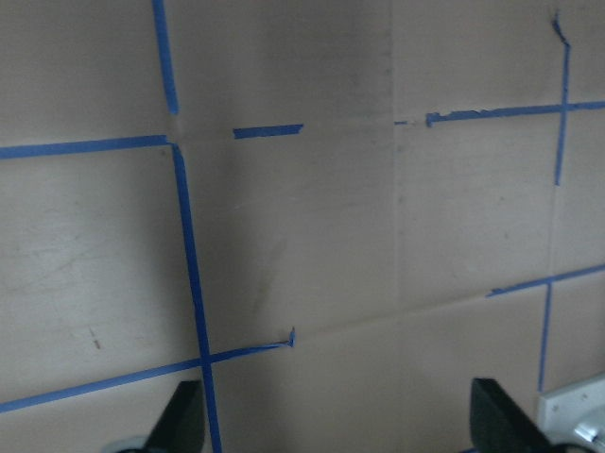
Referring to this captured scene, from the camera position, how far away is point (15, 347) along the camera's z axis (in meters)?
0.41

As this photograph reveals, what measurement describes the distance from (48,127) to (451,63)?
0.42 m

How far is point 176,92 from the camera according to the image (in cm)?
41.2

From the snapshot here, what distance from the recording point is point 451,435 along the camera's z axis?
627 mm

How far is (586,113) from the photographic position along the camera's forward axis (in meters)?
0.58

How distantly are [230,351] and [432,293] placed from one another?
263 mm

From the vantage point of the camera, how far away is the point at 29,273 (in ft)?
1.32

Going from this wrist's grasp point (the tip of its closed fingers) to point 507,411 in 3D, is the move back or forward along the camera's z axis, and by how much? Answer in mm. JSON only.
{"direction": "back", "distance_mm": 39}

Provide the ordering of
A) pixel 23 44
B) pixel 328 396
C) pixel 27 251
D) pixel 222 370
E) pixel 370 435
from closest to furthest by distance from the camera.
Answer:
pixel 23 44
pixel 27 251
pixel 222 370
pixel 328 396
pixel 370 435

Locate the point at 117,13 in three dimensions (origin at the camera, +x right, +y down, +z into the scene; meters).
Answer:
(-0.166, -0.187, 0.383)

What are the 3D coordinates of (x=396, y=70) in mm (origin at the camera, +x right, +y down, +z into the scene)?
(99, -172, 481)

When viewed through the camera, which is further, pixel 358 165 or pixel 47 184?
pixel 358 165

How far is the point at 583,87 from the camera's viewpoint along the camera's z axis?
0.57 metres

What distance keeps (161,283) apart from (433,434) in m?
0.44

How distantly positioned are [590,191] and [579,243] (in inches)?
2.98

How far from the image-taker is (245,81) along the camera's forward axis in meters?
0.43

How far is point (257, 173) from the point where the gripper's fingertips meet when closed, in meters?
0.32

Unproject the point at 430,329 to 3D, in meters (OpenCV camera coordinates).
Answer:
(0.162, 0.136, 0.572)

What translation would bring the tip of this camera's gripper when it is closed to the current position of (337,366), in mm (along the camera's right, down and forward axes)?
(26, 114, 376)

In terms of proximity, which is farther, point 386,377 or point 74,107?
point 386,377

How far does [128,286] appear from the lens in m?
0.43

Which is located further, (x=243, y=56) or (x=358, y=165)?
(x=358, y=165)

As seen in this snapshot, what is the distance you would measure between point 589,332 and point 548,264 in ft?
0.52

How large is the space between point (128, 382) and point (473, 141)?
47.8 cm

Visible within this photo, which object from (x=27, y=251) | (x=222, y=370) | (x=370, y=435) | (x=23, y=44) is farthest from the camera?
(x=370, y=435)

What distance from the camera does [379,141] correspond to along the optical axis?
0.49m

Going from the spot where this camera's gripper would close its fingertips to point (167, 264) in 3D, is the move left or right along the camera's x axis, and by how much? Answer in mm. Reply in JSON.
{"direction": "left", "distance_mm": 152}
